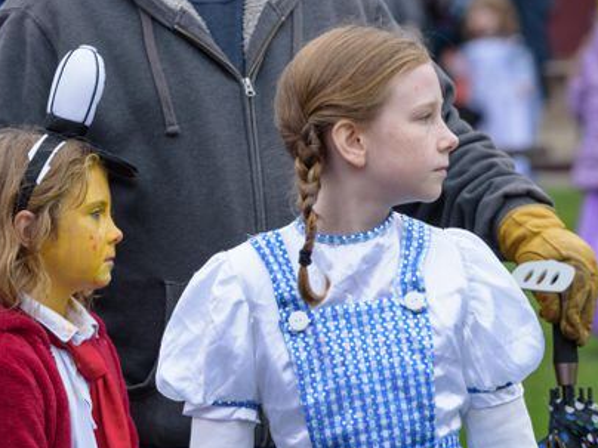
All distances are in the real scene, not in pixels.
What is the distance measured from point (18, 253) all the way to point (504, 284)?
0.77 m

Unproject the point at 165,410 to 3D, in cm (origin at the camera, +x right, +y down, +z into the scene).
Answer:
(-24, 33, 717)

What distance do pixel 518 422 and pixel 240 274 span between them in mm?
494

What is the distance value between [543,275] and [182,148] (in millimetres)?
929

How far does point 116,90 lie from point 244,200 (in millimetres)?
306

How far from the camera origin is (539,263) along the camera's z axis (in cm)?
655

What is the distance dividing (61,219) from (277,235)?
0.40m

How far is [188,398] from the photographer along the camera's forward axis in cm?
587

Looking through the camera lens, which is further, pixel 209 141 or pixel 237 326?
pixel 209 141

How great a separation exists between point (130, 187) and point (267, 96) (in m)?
0.35

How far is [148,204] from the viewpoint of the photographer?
23.5 feet

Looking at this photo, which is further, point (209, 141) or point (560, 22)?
point (560, 22)

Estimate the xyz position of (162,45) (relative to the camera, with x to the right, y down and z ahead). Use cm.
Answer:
(-25, -32, 723)

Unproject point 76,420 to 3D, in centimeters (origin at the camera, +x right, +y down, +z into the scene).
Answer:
(-35, 31, 622)

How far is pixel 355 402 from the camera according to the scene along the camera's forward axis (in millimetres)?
5879

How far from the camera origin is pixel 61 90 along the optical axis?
650cm

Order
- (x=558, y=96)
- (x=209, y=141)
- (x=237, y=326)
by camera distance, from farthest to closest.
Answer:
(x=558, y=96) > (x=209, y=141) > (x=237, y=326)

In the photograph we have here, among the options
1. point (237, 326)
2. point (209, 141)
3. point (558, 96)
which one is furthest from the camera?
point (558, 96)

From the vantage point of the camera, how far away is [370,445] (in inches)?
232

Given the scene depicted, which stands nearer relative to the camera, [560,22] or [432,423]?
[432,423]

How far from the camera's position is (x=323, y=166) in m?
6.13

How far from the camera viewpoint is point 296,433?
19.5ft

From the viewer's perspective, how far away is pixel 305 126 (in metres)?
6.08
